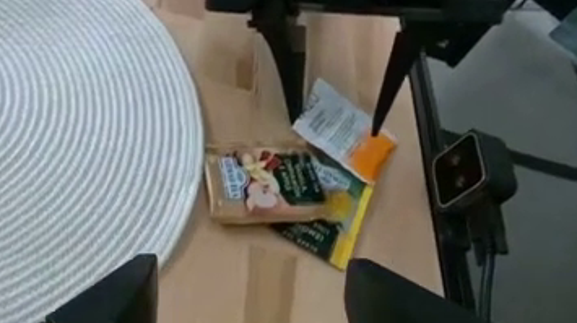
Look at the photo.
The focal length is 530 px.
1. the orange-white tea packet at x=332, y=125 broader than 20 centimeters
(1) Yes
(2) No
(2)
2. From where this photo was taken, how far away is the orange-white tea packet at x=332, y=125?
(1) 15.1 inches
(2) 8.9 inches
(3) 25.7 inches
(1)
